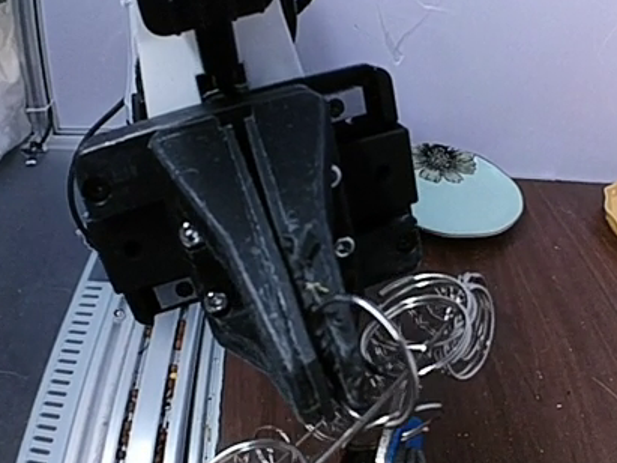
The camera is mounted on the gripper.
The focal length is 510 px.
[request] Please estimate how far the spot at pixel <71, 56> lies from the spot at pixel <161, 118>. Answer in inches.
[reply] Approximately 23.4 in.
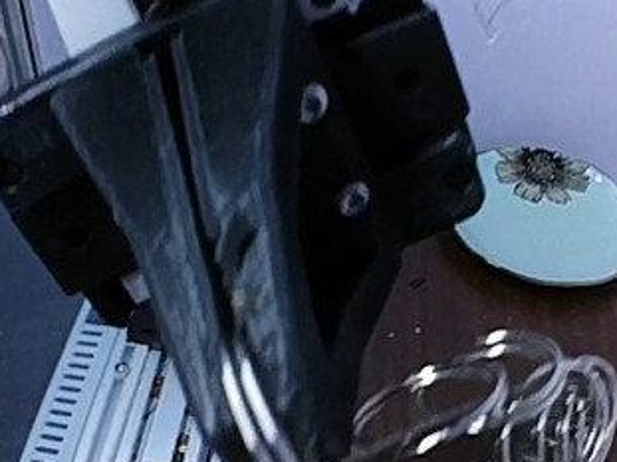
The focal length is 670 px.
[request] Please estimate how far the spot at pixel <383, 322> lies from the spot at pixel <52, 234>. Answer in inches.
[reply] Approximately 16.4 in.
